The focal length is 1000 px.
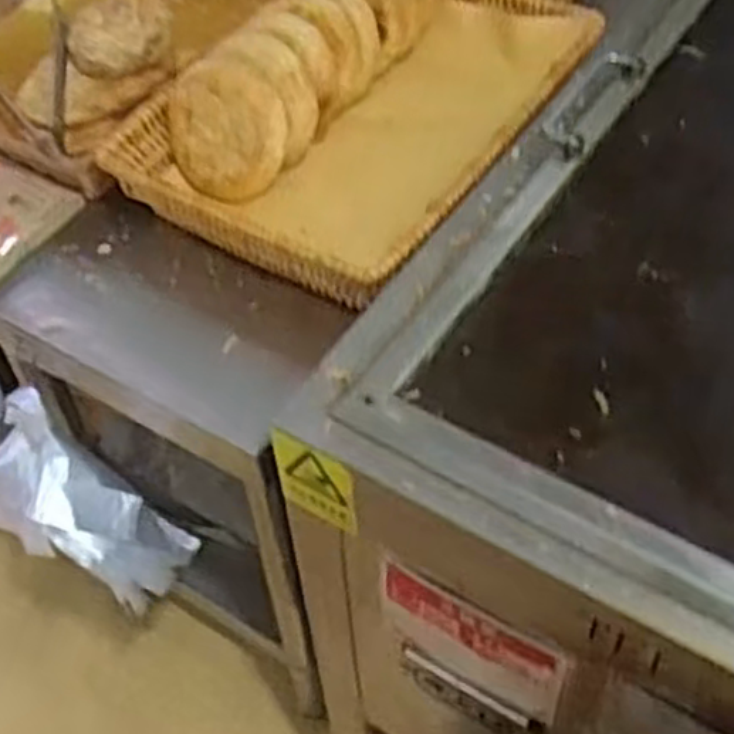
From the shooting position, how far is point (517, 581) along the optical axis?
1.977 feet

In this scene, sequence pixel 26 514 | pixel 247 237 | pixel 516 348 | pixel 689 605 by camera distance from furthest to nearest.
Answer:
pixel 26 514, pixel 247 237, pixel 516 348, pixel 689 605

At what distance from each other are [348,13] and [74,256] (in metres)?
0.314

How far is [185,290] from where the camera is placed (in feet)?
2.697

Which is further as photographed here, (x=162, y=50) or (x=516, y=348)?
(x=162, y=50)

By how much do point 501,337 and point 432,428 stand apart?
98 mm

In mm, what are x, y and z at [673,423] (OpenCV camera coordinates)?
(191, 35, 631)

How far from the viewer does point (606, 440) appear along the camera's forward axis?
0.623m

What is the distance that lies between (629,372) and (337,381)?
189 millimetres

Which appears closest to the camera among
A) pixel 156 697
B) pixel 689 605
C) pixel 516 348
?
pixel 689 605

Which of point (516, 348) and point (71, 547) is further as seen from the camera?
point (71, 547)

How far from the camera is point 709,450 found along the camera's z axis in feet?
2.037

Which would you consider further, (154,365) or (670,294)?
(154,365)

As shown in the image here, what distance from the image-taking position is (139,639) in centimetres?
142.1

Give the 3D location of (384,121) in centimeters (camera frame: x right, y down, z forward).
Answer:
(1.5, -22.2, 90.3)

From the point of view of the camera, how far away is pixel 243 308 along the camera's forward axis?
31.67 inches

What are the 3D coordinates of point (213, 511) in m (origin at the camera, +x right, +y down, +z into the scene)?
(-0.183, 0.173, 1.202)

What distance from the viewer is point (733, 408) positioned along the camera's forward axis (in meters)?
0.638

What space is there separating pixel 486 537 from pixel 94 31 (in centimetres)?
62.3

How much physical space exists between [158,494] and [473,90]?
593mm

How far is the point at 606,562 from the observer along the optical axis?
56.9cm

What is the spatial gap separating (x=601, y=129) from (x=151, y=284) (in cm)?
38.4

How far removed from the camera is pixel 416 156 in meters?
0.880
